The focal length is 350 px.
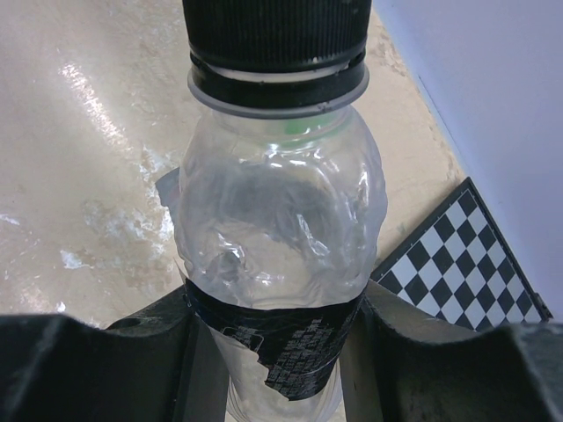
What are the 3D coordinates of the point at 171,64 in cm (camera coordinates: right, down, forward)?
(-14.2, -18.3, 41.4)

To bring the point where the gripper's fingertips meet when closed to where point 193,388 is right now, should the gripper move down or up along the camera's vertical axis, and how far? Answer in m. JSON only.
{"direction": "down", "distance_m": 0.020}

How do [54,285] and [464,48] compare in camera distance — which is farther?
[464,48]

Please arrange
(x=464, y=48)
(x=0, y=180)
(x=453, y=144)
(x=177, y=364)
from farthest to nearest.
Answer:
(x=453, y=144) > (x=464, y=48) > (x=0, y=180) > (x=177, y=364)

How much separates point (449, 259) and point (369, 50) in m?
0.354

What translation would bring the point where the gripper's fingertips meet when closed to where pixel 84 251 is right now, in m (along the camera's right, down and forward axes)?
(-0.212, 0.019, 0.209)

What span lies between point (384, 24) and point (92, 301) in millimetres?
582

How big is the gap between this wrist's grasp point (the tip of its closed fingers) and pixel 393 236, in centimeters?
40.9

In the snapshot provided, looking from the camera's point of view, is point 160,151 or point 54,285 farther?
point 160,151

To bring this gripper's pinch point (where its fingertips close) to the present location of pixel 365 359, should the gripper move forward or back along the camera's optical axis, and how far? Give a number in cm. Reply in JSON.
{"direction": "back", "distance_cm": 6.2}

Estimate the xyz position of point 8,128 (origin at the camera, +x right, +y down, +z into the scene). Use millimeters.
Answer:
(-280, -88, 342)

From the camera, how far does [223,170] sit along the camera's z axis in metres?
0.070

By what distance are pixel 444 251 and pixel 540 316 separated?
0.863 feet

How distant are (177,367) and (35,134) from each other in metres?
0.388

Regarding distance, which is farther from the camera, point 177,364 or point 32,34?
point 32,34

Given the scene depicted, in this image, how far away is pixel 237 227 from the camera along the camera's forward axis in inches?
2.71

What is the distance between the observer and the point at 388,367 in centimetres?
6.9

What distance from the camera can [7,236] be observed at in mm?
333

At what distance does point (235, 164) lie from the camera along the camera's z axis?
0.227ft

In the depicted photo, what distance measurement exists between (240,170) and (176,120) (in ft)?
1.242

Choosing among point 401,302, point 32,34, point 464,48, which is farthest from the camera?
point 464,48

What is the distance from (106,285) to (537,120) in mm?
617

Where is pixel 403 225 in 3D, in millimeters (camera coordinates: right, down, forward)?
(178, 14, 535)

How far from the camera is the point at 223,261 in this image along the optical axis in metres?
0.071

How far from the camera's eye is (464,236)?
56.0cm

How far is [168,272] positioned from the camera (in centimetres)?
39.0

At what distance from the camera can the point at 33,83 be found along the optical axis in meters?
0.354
